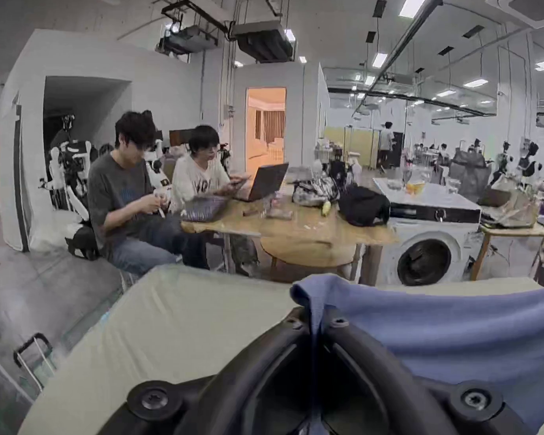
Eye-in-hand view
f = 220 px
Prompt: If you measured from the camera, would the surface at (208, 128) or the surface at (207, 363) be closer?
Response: It's the surface at (207, 363).

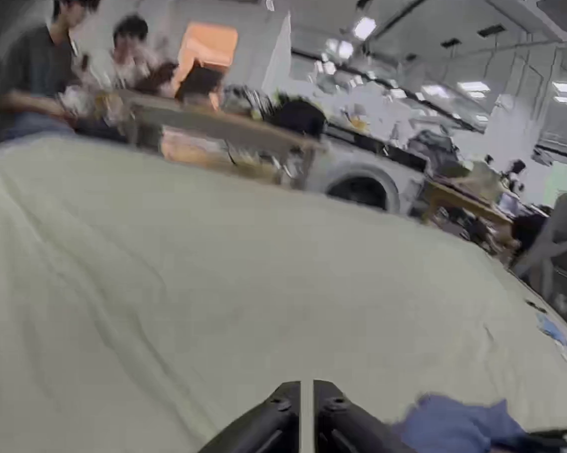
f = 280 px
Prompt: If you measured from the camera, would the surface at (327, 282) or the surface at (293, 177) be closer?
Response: It's the surface at (327, 282).

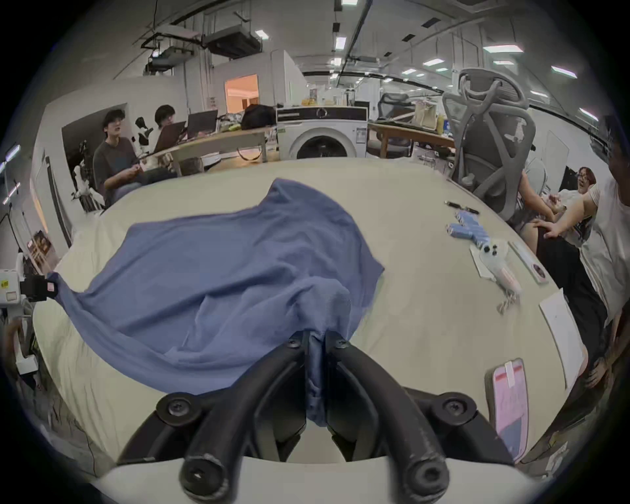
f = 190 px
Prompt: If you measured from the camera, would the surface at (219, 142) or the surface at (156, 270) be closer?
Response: It's the surface at (156, 270).

